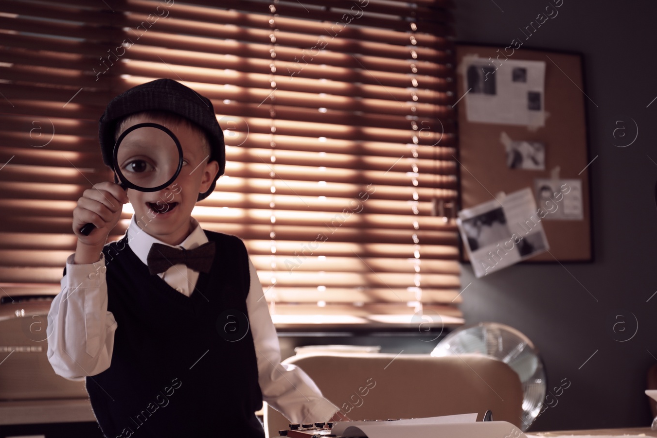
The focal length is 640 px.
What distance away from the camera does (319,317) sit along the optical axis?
2368 mm

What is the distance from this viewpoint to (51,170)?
214 cm

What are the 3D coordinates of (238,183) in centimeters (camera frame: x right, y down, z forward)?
(-33, -13, 233)

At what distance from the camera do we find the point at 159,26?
7.53 feet

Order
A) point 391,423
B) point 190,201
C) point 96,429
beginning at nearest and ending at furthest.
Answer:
point 391,423 < point 190,201 < point 96,429

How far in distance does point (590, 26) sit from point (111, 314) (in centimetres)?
253

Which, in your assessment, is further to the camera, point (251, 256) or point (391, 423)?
point (251, 256)

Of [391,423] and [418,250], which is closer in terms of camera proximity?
[391,423]

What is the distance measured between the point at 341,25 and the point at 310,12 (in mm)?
132

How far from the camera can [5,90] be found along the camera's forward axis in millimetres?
2082

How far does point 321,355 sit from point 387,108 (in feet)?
4.61

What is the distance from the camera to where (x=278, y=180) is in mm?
2401

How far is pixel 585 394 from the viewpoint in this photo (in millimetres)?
2613

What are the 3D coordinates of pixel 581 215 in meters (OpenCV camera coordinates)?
(1.06, -0.02, 2.70)

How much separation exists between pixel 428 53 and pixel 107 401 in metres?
1.98

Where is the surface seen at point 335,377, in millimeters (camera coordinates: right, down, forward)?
(15, 343, 1386)

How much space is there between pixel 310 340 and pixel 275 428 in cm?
101

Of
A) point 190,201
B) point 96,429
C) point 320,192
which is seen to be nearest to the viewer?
point 190,201

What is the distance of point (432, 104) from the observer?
2.62m

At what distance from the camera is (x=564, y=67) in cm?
276

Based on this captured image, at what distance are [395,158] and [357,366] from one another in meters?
1.31

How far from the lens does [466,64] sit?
2.64 meters
